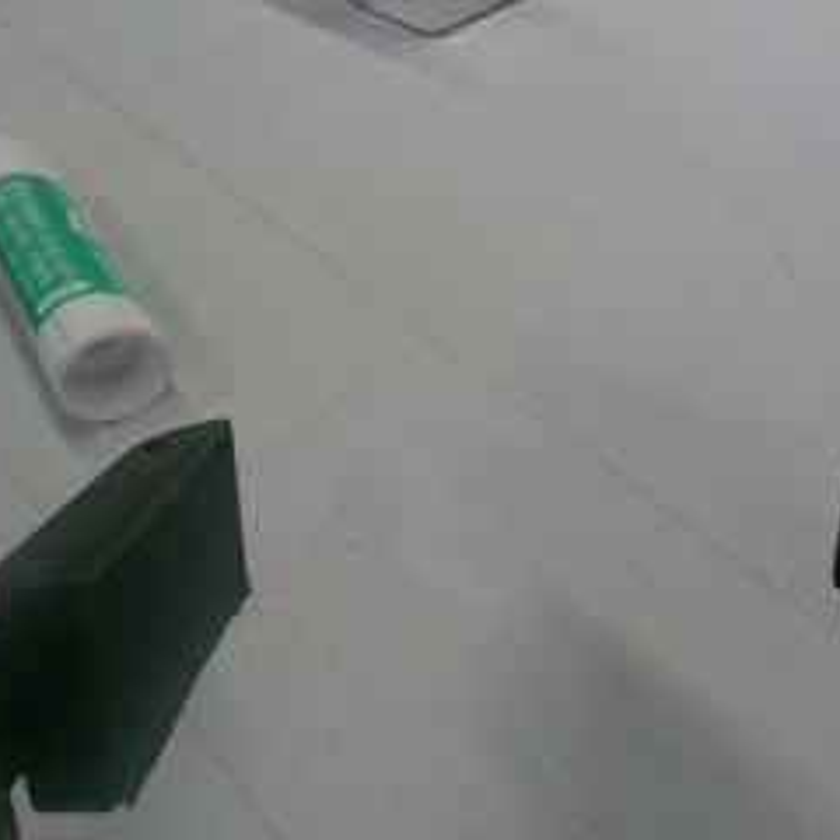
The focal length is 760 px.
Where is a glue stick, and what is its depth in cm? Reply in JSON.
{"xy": [92, 334], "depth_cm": 15.7}
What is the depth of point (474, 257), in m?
0.209
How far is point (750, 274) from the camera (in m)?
0.203
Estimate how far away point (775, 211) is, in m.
0.220
